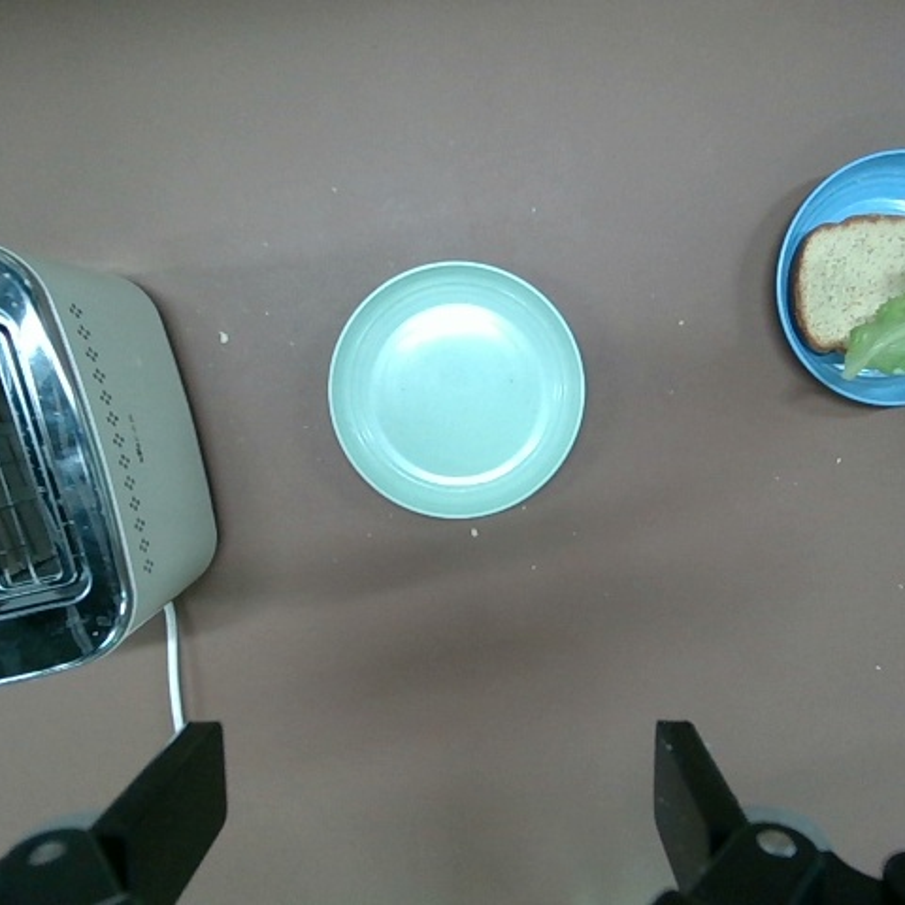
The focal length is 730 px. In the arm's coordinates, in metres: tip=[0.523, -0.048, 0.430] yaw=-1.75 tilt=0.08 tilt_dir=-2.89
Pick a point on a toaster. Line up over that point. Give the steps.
Toaster: at (36, 366)
Where the gripper would land: (458, 453)
Offset right in the image: about -0.226 m
Offset up in the image: about 0.081 m
Image right, in the arm's axes = (cos(yaw), sin(yaw)) = (cos(-1.75), sin(-1.75)) = (-0.178, -0.984)
Image up, in the arm's axes = (-sin(yaw), cos(yaw)) = (0.984, -0.178)
Move = offset right * image right + offset up * image up = -0.226 * (-0.178, -0.984) + 0.081 * (0.984, -0.178) = (0.120, 0.208) m
Goal = tip + move = (0.523, -0.048) + (0.120, 0.208) = (0.643, 0.160) m
Length of the move = sqrt(0.120^2 + 0.208^2) = 0.240 m
Lined up before the move (within 0.02 m)? 0.240 >= 0.02, so no
